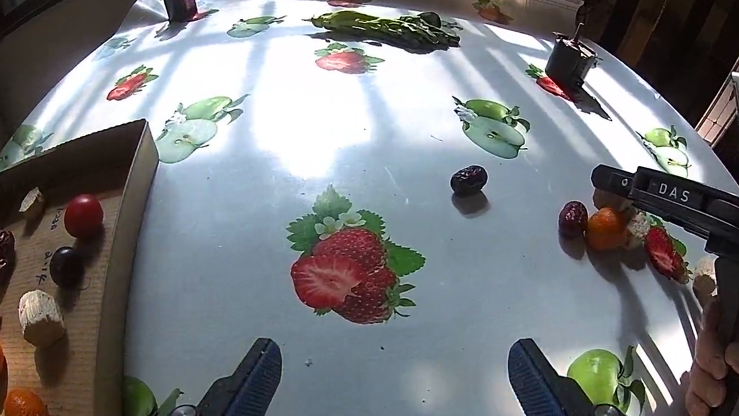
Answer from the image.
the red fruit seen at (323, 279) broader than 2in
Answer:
No
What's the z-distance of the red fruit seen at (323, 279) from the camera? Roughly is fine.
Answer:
Close to 18cm.
